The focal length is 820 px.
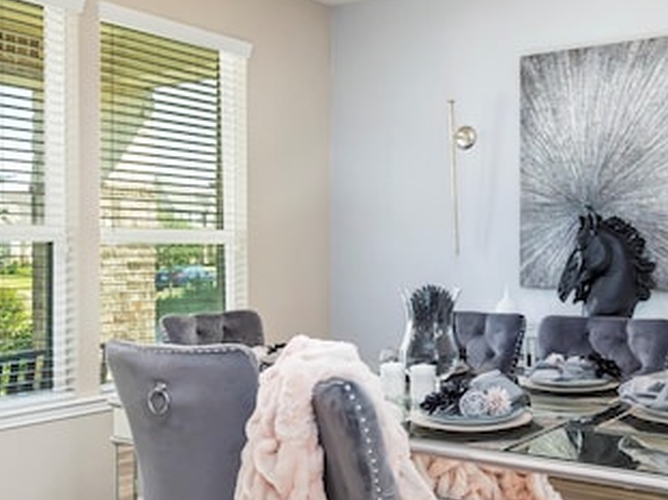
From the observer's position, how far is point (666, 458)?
5.56 feet

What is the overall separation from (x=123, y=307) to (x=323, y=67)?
1958 millimetres

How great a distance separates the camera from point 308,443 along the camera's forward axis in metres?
1.69

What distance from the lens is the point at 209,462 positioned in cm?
223

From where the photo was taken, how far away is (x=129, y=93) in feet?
13.7

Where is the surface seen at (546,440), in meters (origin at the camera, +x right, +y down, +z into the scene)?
(0.50, 0.45, 1.88)

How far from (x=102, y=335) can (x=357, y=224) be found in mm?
1669

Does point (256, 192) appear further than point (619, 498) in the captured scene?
Yes

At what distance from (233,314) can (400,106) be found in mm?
1766

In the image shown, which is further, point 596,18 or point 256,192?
point 256,192

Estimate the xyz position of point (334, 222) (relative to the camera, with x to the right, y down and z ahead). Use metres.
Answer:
(0.01, -0.17, 5.15)

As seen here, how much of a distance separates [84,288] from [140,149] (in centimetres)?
75

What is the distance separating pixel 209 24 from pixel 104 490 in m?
2.36

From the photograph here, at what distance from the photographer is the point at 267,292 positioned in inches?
187

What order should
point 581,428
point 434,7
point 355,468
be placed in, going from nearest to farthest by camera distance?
1. point 355,468
2. point 581,428
3. point 434,7

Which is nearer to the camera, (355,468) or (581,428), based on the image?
(355,468)

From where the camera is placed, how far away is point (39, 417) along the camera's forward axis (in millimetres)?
3744

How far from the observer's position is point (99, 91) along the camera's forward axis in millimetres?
4006

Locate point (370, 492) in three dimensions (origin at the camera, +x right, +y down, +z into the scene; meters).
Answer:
(0.07, 0.47, 1.60)

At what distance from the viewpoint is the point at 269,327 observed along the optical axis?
15.7 feet

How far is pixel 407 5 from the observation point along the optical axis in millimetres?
4770

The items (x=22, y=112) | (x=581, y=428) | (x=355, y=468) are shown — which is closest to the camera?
(x=355, y=468)

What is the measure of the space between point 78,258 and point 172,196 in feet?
2.16
